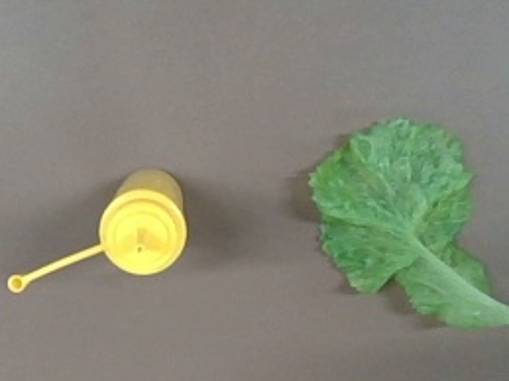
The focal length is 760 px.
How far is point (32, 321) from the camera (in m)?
0.578
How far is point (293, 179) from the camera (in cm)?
55.0
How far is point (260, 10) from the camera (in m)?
0.527
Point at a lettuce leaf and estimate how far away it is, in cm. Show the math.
Pixel: (392, 197)
Endpoints: (370, 130), (432, 315)
Size in the image = sqrt((432 - 370)**2 + (315 - 130)**2) = 195 px
Actual size ~ 13.9 cm
Distance from the camera = focal length * actual size / size in the image = 760 * 13.9 / 195 = 54.2 cm
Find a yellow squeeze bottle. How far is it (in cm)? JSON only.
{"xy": [142, 228], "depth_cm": 40.6}
